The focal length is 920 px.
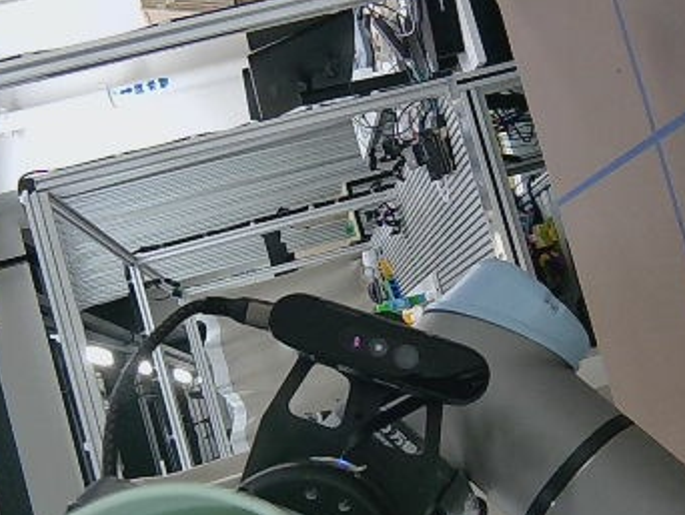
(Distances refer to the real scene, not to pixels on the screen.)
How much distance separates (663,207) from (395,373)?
30.25 inches

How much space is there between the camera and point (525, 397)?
44.2cm

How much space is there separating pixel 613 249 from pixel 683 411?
9.22 inches

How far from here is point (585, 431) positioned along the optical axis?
0.428m

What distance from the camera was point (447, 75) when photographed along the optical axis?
222.6cm

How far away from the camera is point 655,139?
3.311ft

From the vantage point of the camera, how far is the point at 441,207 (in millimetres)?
2504

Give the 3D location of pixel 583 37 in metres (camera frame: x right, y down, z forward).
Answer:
(0.297, -0.270, 1.141)

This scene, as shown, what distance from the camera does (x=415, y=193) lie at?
9.209 ft

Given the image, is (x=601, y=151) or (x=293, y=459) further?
(x=601, y=151)

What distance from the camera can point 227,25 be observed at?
4.588 ft

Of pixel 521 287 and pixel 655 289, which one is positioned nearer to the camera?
pixel 521 287

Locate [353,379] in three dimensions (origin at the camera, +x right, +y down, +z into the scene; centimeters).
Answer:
(0.4, 4.9, 37.1)

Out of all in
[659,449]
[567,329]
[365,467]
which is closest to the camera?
[365,467]

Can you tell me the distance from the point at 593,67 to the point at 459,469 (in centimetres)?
79.4

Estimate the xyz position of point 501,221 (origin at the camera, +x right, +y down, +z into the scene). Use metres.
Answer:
(0.347, -0.078, 2.009)

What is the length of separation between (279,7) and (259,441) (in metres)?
1.109

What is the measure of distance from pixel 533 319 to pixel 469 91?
1.656m

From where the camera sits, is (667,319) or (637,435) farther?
(667,319)

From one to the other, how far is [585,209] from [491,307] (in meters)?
0.856

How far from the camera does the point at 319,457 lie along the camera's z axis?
35.9 cm

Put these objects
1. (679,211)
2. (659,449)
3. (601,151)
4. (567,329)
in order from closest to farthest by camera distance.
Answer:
(659,449)
(567,329)
(679,211)
(601,151)

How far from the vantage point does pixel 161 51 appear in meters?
1.405
